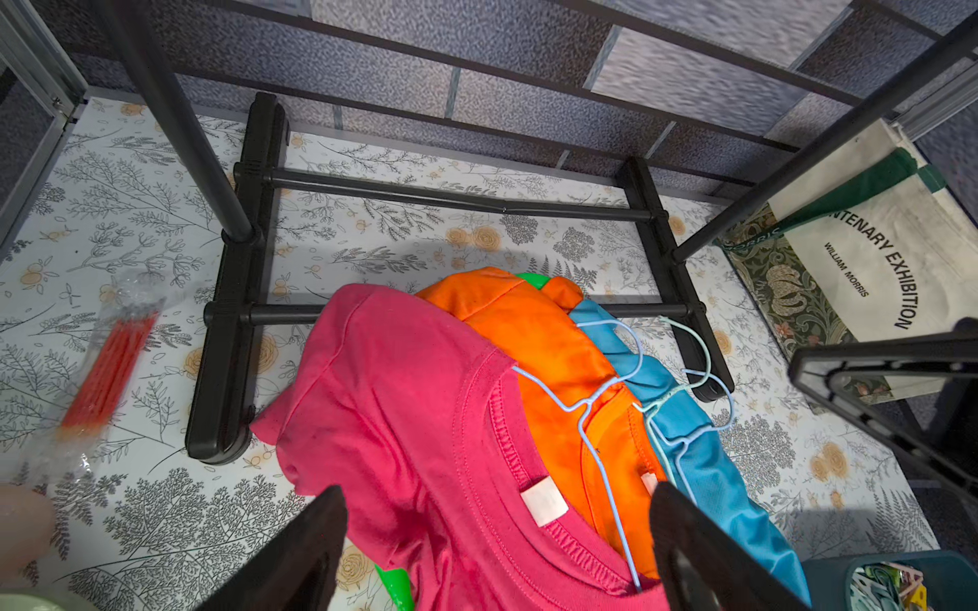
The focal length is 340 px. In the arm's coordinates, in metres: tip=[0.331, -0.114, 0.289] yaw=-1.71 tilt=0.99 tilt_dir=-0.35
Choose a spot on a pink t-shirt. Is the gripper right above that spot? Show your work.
Pink t-shirt: at (399, 418)
Spot straight below the gripper: (421, 500)
Gap right in the picture ≈ -0.022 m
Gap up in the picture ≈ 0.048 m
Picture right, in the arm's axes = (cos(yaw), sin(yaw)) = (cos(-1.71), sin(-1.71)) = (-0.139, -0.990)
Picture up, in the arm's axes = (-sin(yaw), cos(yaw)) = (0.990, -0.139)
Move = gap right × picture right + gap up × picture up = -0.022 × (-0.139, -0.990) + 0.048 × (0.990, -0.139) = (0.051, 0.015) m
New position = tip + move = (0.331, -0.114) + (0.051, 0.015) = (0.382, -0.099) m
Distance to move = √(0.051² + 0.015²) = 0.053 m
Lined up (within 0.02 m)? 0.053 ≥ 0.02, so no
